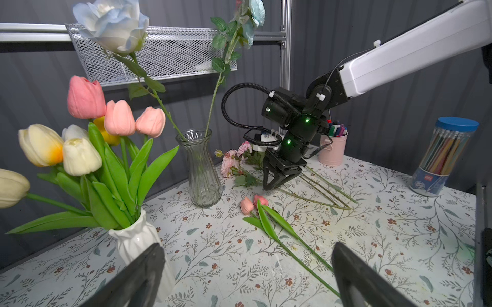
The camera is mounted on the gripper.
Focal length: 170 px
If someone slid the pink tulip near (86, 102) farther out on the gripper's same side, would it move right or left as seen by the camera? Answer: left
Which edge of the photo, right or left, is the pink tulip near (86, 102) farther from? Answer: right
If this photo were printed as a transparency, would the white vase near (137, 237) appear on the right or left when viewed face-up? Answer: left
